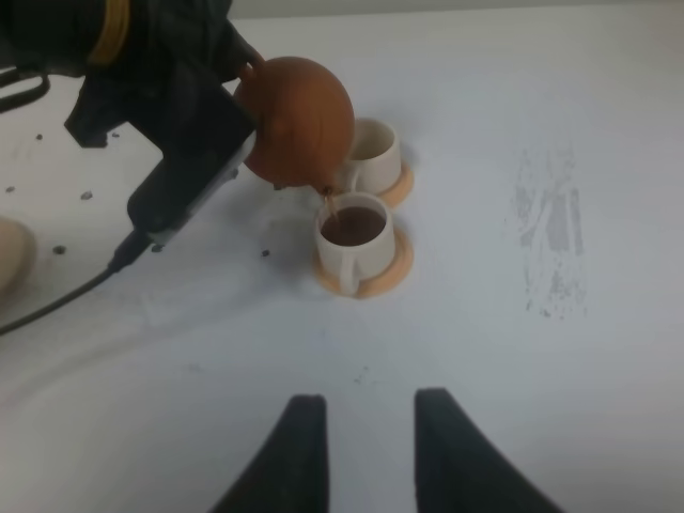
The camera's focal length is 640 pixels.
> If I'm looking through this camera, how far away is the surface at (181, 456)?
386 mm
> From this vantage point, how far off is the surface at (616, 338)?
403 mm
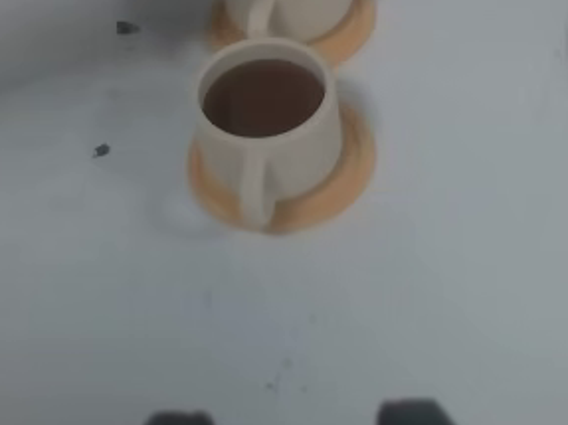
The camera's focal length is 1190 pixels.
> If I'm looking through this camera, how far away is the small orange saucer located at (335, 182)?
444 mm
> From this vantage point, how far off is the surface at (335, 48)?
498 mm
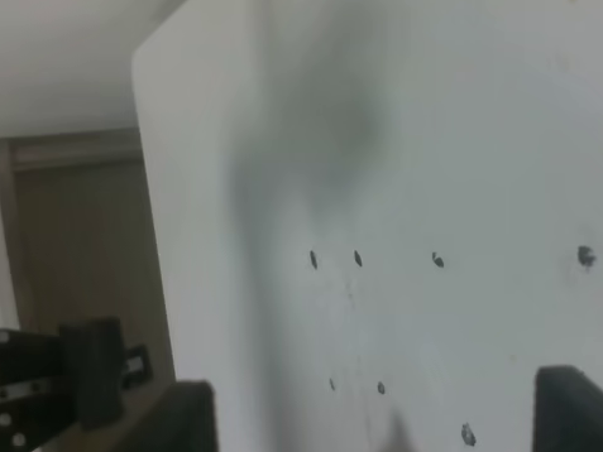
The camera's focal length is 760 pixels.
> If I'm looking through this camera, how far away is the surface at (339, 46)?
452 mm
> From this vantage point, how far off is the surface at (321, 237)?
499 mm
